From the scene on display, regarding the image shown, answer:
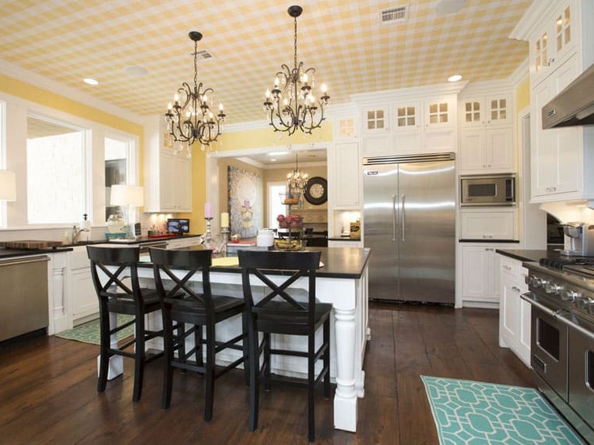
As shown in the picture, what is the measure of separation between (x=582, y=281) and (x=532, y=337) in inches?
30.8

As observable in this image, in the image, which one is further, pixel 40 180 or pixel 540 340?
pixel 40 180

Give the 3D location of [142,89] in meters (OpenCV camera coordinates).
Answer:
(-2.05, -1.76, 4.23)

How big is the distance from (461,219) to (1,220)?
5.54 meters

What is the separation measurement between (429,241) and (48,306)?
14.7ft

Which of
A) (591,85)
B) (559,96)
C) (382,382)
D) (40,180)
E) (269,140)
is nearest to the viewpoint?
(591,85)

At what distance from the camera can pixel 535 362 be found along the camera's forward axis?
2149 millimetres

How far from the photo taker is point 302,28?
116 inches

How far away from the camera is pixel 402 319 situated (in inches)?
150

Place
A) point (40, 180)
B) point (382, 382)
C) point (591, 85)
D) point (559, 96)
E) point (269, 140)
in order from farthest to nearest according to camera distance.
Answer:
point (269, 140), point (40, 180), point (382, 382), point (559, 96), point (591, 85)

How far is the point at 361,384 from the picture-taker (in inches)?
85.4

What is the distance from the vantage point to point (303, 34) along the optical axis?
3046 mm

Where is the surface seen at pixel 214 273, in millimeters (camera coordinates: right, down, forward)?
(-536, 332, 2094)

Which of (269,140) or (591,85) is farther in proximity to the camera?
(269,140)

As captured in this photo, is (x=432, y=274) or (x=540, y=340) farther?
(x=432, y=274)

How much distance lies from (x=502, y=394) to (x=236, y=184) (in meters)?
6.80

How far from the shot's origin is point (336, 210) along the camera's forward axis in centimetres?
504

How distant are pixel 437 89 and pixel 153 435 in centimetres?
474

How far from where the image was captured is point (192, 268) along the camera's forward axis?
1.87 meters

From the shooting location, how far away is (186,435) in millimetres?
1721

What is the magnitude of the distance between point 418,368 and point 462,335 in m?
1.04

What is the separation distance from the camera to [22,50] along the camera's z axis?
319cm

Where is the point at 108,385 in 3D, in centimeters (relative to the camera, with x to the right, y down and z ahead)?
(-132, 115, 224)
